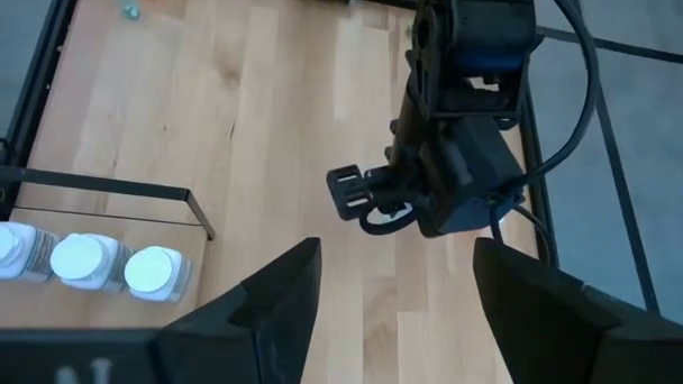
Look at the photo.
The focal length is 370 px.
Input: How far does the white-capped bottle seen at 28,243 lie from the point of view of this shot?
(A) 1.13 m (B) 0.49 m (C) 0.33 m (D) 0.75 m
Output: C
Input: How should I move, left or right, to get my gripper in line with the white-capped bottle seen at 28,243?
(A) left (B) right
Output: A
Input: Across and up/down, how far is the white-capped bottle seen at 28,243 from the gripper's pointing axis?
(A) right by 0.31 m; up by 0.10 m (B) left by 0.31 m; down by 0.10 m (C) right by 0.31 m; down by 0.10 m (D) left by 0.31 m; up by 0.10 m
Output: B
